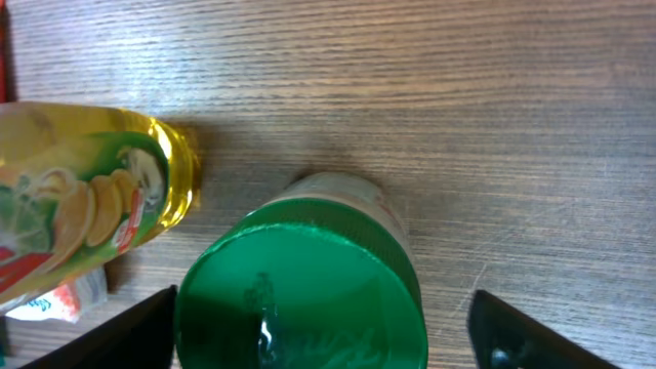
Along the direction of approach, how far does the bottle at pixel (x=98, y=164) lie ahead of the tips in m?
About 0.033 metres.
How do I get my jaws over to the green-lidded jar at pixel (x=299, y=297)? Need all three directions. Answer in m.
0.006 metres left; 0.013 metres up; 0.011 metres back.
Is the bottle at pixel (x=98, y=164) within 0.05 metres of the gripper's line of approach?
No.
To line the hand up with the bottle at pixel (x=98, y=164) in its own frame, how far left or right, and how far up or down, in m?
0.078 metres left; 0.030 metres up.
